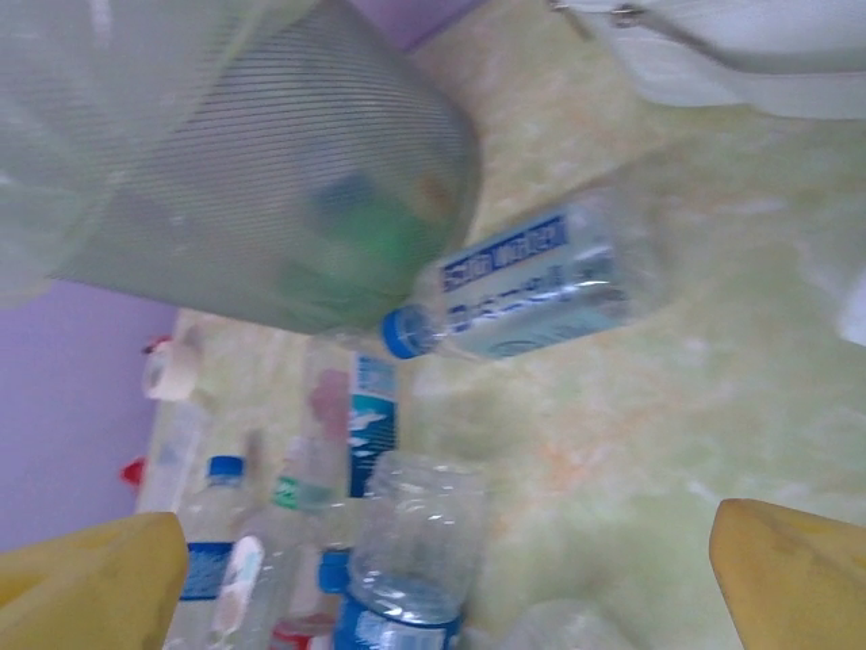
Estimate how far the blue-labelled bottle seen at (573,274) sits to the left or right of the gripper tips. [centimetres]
right 5.8
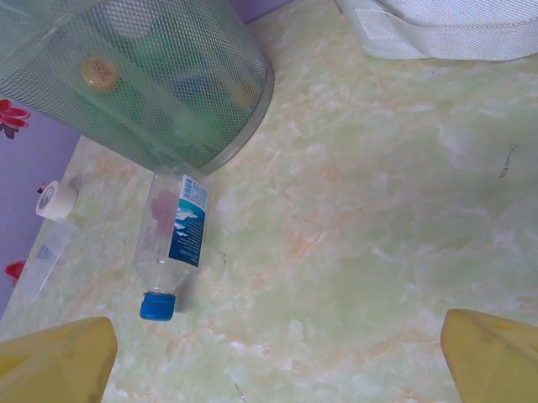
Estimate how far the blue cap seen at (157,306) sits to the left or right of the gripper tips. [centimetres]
left 10.8
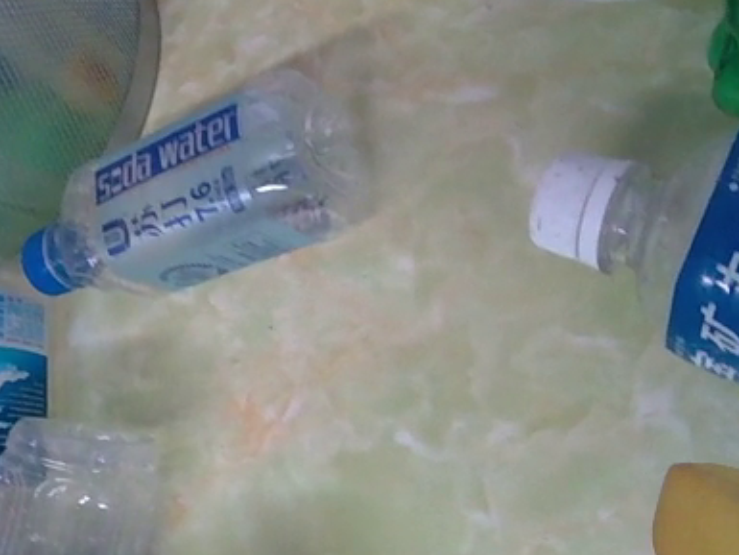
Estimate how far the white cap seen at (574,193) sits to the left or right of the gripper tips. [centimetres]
right 8.2
